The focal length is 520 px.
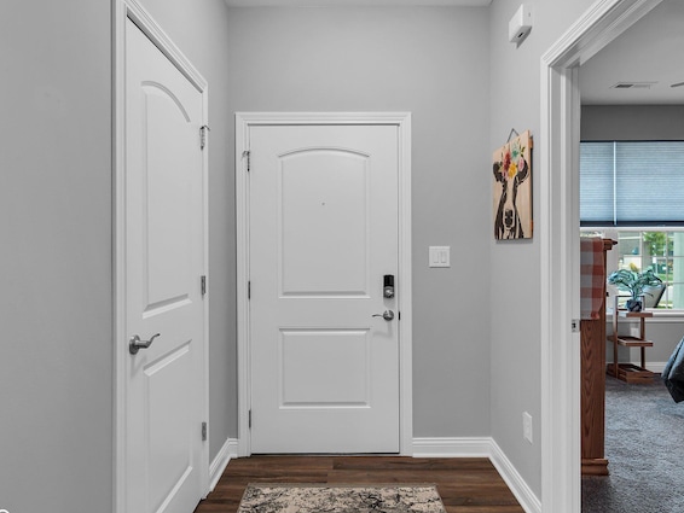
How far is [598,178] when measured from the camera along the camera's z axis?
536cm

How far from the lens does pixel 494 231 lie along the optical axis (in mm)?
3012

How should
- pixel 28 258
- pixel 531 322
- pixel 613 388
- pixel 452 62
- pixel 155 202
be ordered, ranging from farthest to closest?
pixel 613 388, pixel 452 62, pixel 531 322, pixel 155 202, pixel 28 258

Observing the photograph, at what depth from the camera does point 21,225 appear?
1.13 metres

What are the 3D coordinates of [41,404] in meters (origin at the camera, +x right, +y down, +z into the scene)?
(-0.69, 0.34, 1.21)

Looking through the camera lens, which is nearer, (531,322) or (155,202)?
(155,202)

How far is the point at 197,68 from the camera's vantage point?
2497 mm

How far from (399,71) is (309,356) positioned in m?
1.80

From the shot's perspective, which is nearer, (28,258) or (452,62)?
(28,258)

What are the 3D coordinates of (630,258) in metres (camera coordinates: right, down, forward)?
(3.08, 0.03, 5.51)

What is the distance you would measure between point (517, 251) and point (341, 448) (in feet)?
5.14

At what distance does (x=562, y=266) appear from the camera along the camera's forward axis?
2179mm

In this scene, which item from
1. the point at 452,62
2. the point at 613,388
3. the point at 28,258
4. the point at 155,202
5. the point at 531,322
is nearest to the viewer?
the point at 28,258

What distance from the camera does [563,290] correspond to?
86.0 inches

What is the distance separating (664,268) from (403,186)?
3.93 meters

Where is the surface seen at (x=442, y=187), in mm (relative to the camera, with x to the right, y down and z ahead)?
(610, -416, 3121)

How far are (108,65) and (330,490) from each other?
2163 mm

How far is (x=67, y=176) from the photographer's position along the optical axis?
1.33 metres

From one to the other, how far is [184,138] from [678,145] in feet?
17.1

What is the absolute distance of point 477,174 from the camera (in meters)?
3.12

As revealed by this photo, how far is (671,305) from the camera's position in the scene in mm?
5501

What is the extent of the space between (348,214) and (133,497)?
6.19 ft

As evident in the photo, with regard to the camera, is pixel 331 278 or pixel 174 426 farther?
pixel 331 278
